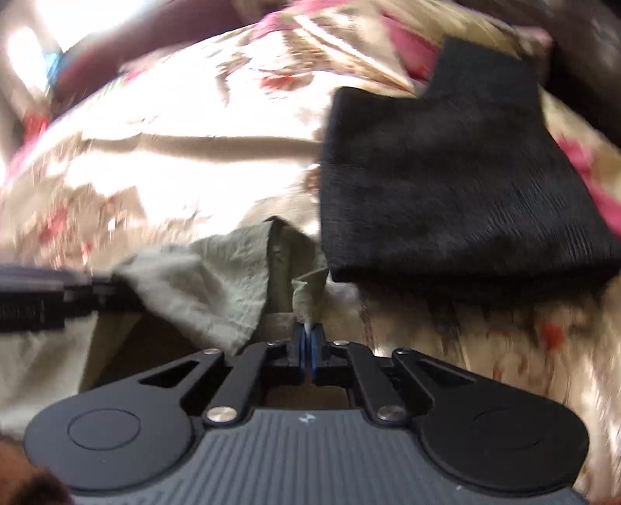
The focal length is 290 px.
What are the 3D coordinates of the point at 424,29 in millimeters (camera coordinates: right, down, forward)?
(208, -405, 354)

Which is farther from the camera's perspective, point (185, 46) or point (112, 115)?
point (185, 46)

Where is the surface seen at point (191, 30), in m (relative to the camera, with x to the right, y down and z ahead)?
(-0.781, -1.555, 1.383)

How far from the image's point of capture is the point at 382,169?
0.19 m

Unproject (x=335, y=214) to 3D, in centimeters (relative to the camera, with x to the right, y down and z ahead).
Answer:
(1.8, -2.7, 17.0)

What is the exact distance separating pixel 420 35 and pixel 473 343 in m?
0.48

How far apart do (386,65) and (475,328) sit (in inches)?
14.44

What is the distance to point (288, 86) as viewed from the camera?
0.40 m

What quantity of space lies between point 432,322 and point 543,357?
0.09 m

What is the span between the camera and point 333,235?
16.4 cm

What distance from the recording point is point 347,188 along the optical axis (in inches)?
7.08

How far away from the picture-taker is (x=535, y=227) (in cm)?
13.7

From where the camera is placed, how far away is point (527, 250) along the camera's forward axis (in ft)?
0.44

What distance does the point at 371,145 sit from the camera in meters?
0.20

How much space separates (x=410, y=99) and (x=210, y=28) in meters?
1.98

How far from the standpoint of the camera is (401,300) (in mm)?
184

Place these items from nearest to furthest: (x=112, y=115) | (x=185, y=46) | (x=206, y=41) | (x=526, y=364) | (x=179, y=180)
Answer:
(x=526, y=364) < (x=179, y=180) < (x=112, y=115) < (x=206, y=41) < (x=185, y=46)

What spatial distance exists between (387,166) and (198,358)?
0.17m

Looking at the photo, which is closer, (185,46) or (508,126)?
(508,126)

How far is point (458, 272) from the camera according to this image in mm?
145

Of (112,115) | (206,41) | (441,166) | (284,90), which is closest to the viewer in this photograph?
(441,166)

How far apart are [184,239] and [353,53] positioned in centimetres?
38.6

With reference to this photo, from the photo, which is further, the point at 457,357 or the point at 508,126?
the point at 508,126
